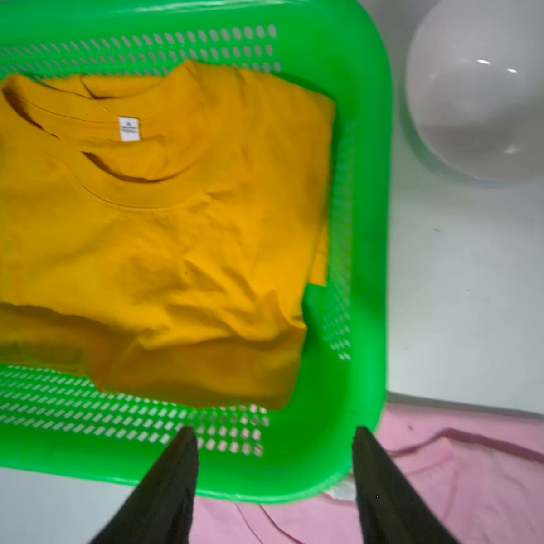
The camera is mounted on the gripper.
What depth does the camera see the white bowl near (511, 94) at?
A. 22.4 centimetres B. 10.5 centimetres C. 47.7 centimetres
A
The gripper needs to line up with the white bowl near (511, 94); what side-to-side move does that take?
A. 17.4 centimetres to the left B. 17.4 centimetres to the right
B
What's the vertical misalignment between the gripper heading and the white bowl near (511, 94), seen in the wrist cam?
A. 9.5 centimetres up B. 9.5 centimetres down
A
